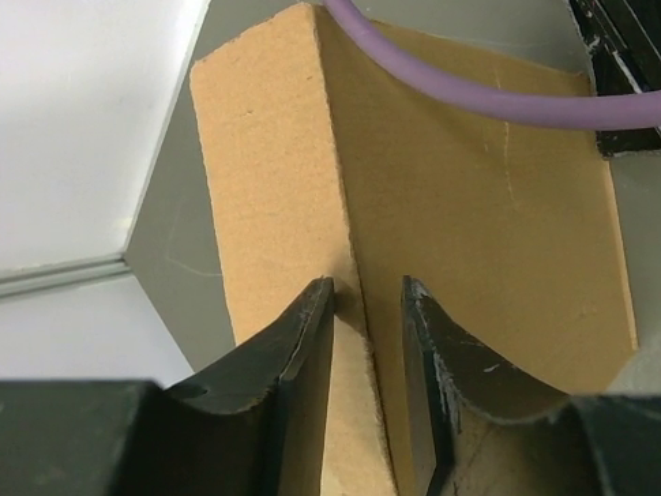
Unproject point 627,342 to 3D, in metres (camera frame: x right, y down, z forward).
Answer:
(0.189, 0.060, 0.329)

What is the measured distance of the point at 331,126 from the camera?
16.2cm

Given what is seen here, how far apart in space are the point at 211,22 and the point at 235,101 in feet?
1.581

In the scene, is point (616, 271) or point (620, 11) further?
point (616, 271)

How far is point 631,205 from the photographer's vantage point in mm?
328

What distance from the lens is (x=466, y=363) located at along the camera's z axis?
87mm

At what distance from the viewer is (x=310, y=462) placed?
0.093 meters

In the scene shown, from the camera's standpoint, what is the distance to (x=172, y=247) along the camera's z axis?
736mm

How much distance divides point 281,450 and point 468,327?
0.144 metres

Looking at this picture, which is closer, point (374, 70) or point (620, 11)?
point (374, 70)

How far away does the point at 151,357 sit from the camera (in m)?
0.793

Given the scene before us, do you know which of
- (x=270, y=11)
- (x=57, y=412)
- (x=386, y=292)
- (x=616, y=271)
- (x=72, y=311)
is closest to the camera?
(x=57, y=412)

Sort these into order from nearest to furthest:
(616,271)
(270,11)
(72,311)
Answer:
1. (616,271)
2. (270,11)
3. (72,311)

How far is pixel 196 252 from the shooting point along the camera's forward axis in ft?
2.274

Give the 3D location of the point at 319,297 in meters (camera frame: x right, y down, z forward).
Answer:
(-0.002, 0.012, 0.127)

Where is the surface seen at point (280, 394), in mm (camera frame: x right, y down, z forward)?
(-7, 20, 75)

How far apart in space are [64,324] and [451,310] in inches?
28.31

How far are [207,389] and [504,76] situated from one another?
0.225 meters

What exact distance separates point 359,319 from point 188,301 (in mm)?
604

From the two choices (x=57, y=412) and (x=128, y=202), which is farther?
(x=128, y=202)

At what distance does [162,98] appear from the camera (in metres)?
0.707

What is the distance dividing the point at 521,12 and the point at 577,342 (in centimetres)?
23.1

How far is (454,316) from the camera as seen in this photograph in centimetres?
19.1
